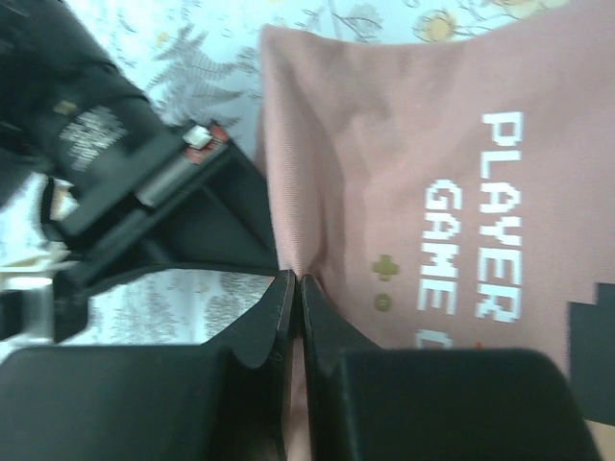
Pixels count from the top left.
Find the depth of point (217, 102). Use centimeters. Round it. about 27 cm
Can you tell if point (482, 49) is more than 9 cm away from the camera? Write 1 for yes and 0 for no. 1
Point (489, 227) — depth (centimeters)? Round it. about 15 cm
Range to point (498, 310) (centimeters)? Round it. about 14 cm
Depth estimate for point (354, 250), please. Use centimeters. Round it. about 18 cm
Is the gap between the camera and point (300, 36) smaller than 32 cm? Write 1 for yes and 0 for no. 1
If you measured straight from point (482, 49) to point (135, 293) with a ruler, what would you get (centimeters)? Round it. about 28 cm
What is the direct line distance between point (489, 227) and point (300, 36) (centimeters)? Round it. about 13 cm
